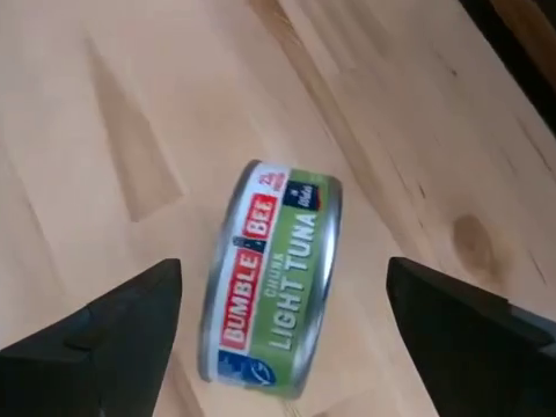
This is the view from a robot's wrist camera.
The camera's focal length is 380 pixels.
How long is the green-labelled tuna tin from one end to the other (mm)? Roughly is fine. Use a full sentence.
Answer: The real-world length of the green-labelled tuna tin comes to approximately 72 mm.
How far is the green-labelled tuna tin from me, looking through this camera (mm)? Roughly is fine. Use a full sentence.
Answer: The scene depth at the green-labelled tuna tin is 114 mm.
Check whether the width of the green-labelled tuna tin is under 20 mm. True or false?
Answer: false
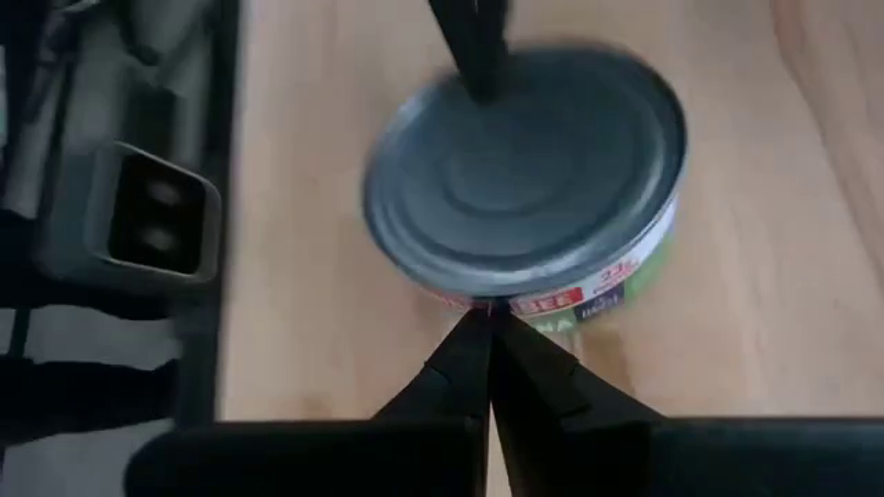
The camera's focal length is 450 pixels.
How far is the green-labelled tuna tin from me, looking through this camera (mm)? Roughly is fine. Use a full sentence.
Answer: The scene depth at the green-labelled tuna tin is 115 mm.
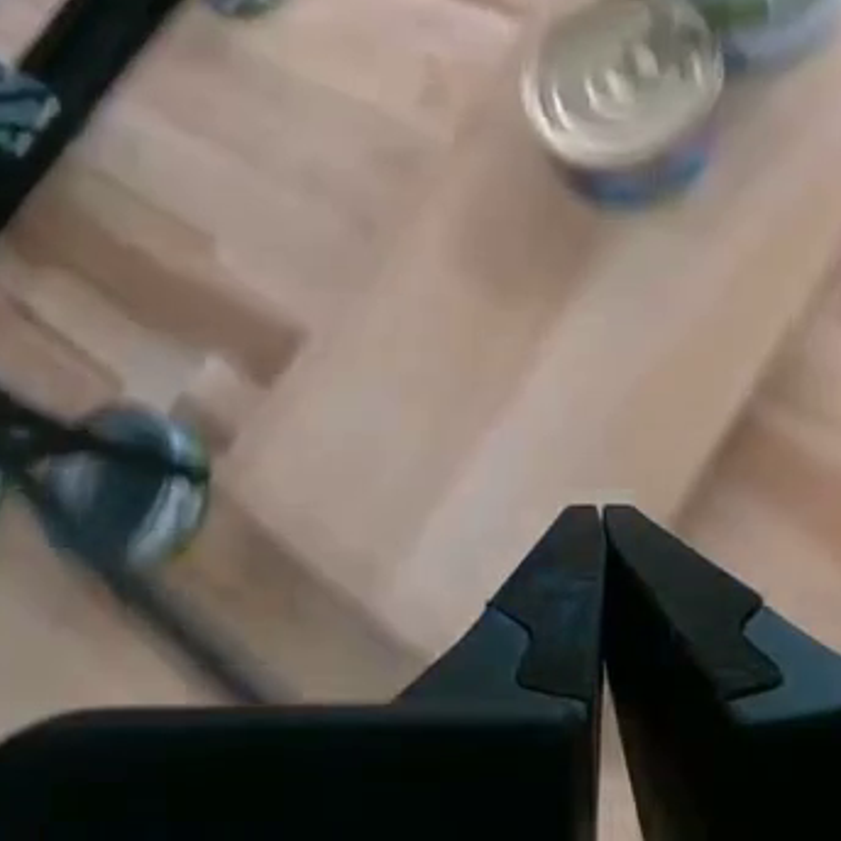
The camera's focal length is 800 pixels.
How far is the tin seen at (624, 72) from me, looking through this camera (mm)? Roughly is fine. Use a full sentence.
Answer: The scene depth at the tin seen at (624, 72) is 335 mm.
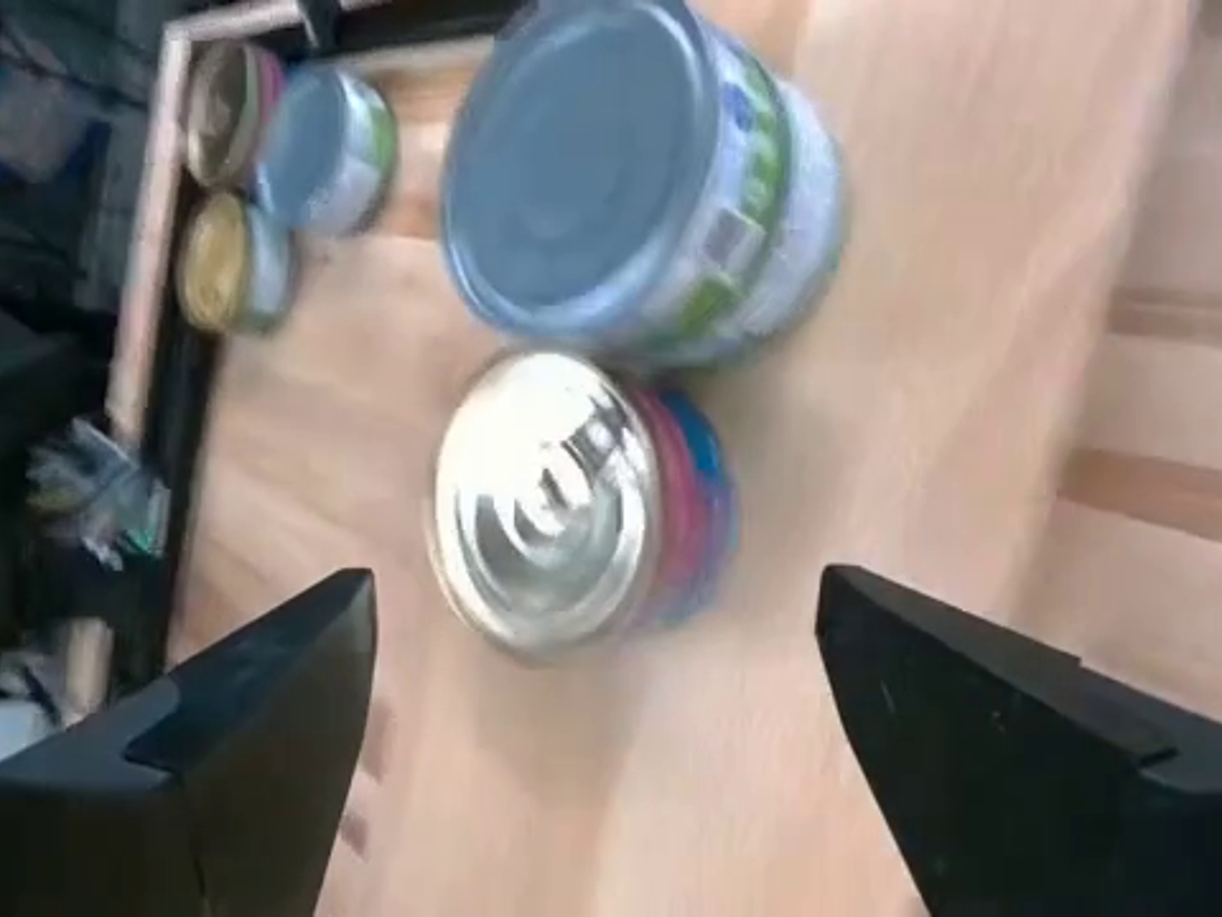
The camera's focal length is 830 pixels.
How far is the tin seen at (584, 495) from me, looking through this camera (mm)? Roughly is fine. Use a full sentence.
Answer: The scene depth at the tin seen at (584, 495) is 214 mm.
